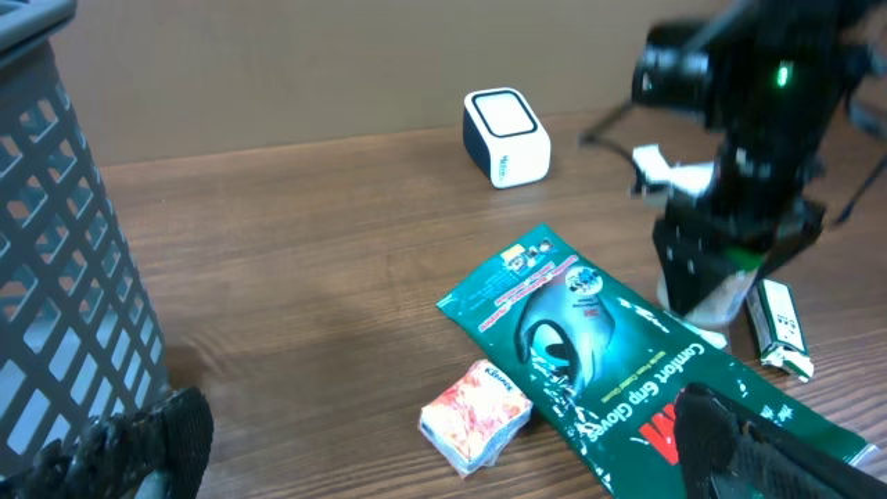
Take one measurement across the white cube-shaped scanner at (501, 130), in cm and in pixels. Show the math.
True span ≈ 13.9 cm
Edge pixels: (481, 90), (527, 182)
Span in the image = √((527 − 481)² + (182 − 90)²) = 103 px
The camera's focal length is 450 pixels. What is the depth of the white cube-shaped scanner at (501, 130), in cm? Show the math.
Distance = focal length × true span / span in the image = 450 × 13.9 / 103 = 60.7 cm
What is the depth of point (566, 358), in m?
0.361
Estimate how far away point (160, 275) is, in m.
0.467
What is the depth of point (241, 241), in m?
0.510
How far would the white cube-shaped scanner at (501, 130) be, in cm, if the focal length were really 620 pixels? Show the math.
Distance = focal length × true span / span in the image = 620 × 13.9 / 103 = 83.7 cm
